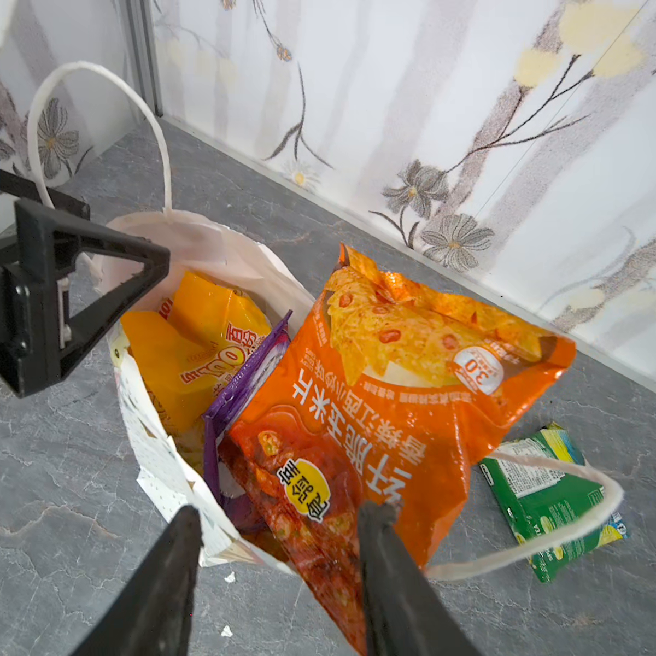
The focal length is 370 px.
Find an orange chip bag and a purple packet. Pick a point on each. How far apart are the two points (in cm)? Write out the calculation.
Orange chip bag: pixel (410, 372), depth ≈ 15.8 cm
Purple packet: pixel (217, 420), depth ≈ 22.9 cm
Difference across the image ≈ 10.1 cm
Depth difference = 22.9 − 15.8 = 7.1 cm
Total distance = √(difference across the image² + depth difference²) = √(10.1² + 7.1²) = 12.3 cm
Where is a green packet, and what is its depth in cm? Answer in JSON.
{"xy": [542, 497], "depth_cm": 43.1}
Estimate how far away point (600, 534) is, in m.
0.429
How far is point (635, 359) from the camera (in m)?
0.596
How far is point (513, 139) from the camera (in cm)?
47.6
